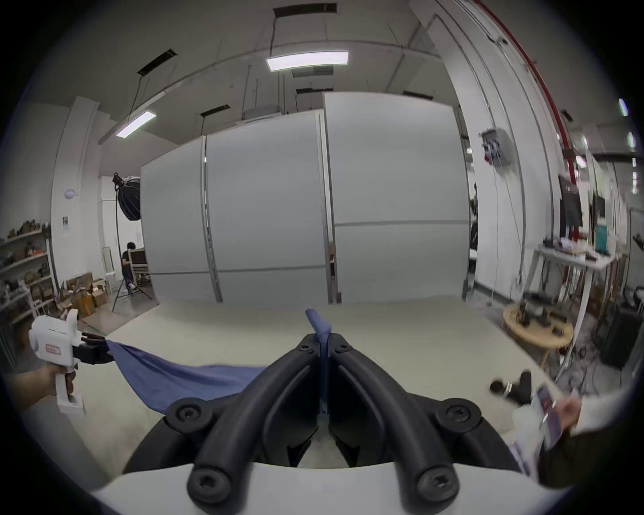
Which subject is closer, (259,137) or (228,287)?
(259,137)

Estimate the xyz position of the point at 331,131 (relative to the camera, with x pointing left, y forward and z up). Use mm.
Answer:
(-76, 1216, 941)

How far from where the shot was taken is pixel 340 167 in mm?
1270

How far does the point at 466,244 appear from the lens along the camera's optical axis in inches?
52.39

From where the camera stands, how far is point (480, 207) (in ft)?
5.652

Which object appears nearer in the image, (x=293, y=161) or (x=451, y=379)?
(x=451, y=379)

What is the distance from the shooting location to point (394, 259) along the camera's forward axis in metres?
1.383

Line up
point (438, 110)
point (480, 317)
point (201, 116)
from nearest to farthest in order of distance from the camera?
point (480, 317)
point (438, 110)
point (201, 116)

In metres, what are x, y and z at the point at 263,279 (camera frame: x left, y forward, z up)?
(0.467, 1.474, -0.171)

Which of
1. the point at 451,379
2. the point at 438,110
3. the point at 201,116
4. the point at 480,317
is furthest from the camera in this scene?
the point at 201,116

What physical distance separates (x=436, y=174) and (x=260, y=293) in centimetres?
172.0

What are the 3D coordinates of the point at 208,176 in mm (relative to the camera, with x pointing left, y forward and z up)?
(953, 1329, 682)

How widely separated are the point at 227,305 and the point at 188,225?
89.7cm

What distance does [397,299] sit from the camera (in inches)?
56.94

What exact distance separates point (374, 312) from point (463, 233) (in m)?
1.125

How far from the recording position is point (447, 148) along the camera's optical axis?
1184mm

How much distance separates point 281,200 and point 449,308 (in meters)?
1.291

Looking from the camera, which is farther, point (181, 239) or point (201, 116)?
point (201, 116)

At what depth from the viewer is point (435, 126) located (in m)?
1.152

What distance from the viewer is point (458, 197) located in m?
1.260

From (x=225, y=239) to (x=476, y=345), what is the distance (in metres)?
1.712

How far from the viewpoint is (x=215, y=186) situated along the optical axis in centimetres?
134.4

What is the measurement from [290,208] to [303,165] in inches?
13.35
